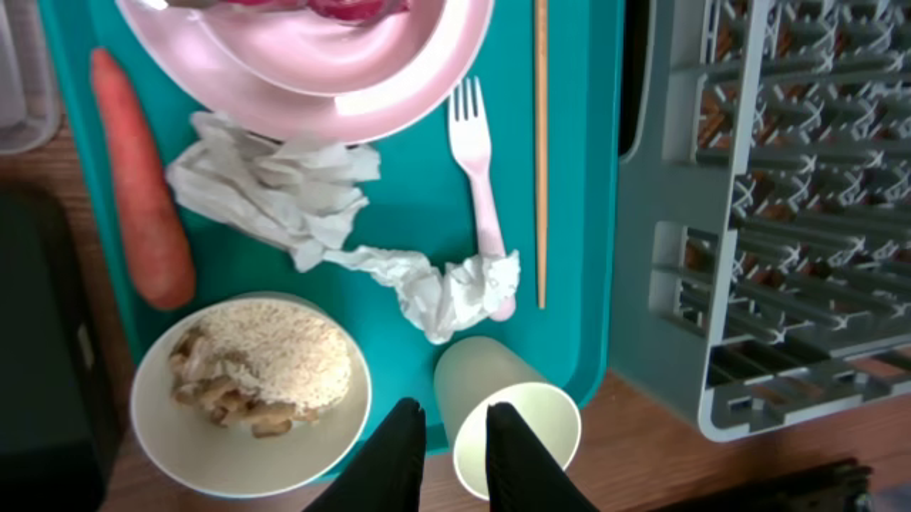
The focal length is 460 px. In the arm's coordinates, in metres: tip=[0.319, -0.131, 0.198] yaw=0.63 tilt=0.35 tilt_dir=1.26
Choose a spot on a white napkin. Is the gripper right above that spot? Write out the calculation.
White napkin: at (274, 189)
Going straight down, the gripper lands at: (361, 233)
Error right in the picture: about -0.044 m
Error up in the picture: about 0.031 m
Picture right, in the arm's axes = (cos(yaw), sin(yaw)) = (cos(0.63), sin(0.63)) = (0.808, 0.589)
Picture up, in the arm's axes = (-sin(yaw), cos(yaw)) = (-0.589, 0.808)
Move = error right * picture right + error up * picture up = -0.044 * (0.808, 0.589) + 0.031 * (-0.589, 0.808) = (-0.054, -0.001) m
Target = tip + move = (0.319, -0.131) + (-0.054, -0.001) = (0.265, -0.132) m
Distance to move = sqrt((-0.054)^2 + (-0.001)^2) = 0.054 m
Lined up (within 0.02 m)? 0.054 >= 0.02, so no
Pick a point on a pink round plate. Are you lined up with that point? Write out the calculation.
Pink round plate: at (320, 57)
Going straight down, the gripper lands at: (361, 233)
Error right in the picture: about -0.018 m
Error up in the picture: about 0.100 m
Picture right, in the arm's axes = (cos(yaw), sin(yaw)) = (cos(0.63), sin(0.63)) = (0.808, 0.589)
Picture up, in the arm's axes = (-sin(yaw), cos(yaw)) = (-0.589, 0.808)
Move = error right * picture right + error up * picture up = -0.018 * (0.808, 0.589) + 0.100 * (-0.589, 0.808) = (-0.073, 0.070) m
Target = tip + move = (0.319, -0.131) + (-0.073, 0.070) = (0.246, -0.061) m
Distance to move = sqrt((-0.073)^2 + 0.070^2) = 0.101 m
Lined up (within 0.02 m)? 0.101 >= 0.02, so no
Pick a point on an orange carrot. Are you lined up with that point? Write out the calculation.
Orange carrot: at (157, 246)
Going straight down, the gripper lands at: (361, 233)
Error right in the picture: about -0.103 m
Error up in the picture: about 0.003 m
Picture right, in the arm's axes = (cos(yaw), sin(yaw)) = (cos(0.63), sin(0.63)) = (0.808, 0.589)
Picture up, in the arm's axes = (-sin(yaw), cos(yaw)) = (-0.589, 0.808)
Move = error right * picture right + error up * picture up = -0.103 * (0.808, 0.589) + 0.003 * (-0.589, 0.808) = (-0.085, -0.058) m
Target = tip + move = (0.319, -0.131) + (-0.085, -0.058) = (0.234, -0.189) m
Distance to move = sqrt((-0.085)^2 + (-0.058)^2) = 0.103 m
Lined up (within 0.02 m)? 0.103 >= 0.02, so no
